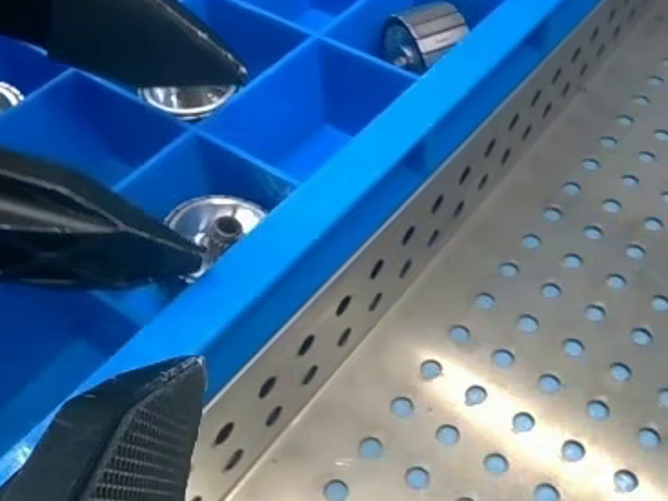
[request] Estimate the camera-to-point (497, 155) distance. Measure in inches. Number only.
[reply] 9.8
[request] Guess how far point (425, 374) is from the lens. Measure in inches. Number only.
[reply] 8.5
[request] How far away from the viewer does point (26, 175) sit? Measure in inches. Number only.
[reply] 5.1
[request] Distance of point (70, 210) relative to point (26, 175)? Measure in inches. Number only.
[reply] 0.4
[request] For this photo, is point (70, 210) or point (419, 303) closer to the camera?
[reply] point (70, 210)
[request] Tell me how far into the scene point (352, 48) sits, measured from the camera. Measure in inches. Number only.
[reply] 9.6
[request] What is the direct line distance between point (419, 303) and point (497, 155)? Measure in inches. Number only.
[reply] 2.4
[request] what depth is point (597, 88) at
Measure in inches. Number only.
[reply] 11.8
